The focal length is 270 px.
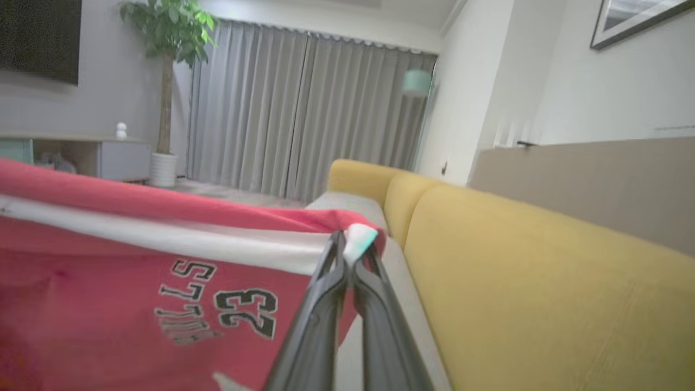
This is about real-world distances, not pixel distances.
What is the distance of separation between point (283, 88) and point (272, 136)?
1.938 feet

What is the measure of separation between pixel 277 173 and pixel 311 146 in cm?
57.7

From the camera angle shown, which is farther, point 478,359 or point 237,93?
point 237,93

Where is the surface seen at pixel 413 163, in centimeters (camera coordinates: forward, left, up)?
(340.1, -83.2, 67.9)

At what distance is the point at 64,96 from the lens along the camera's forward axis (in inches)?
77.43

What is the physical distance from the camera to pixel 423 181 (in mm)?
1549

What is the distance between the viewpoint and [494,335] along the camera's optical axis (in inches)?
18.18

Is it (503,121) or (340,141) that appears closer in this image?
(503,121)

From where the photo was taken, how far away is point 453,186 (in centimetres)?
118.6

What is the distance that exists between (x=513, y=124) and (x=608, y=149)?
0.814 m

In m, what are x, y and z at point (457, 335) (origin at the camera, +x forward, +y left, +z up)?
(0.582, -0.241, -0.261)

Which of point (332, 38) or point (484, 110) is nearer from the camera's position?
point (484, 110)

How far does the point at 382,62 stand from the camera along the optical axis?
10.480ft

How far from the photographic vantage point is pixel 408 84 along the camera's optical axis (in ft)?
8.912

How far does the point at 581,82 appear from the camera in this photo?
1.149m

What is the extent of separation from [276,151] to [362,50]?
5.297ft

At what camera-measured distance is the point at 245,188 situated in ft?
11.733
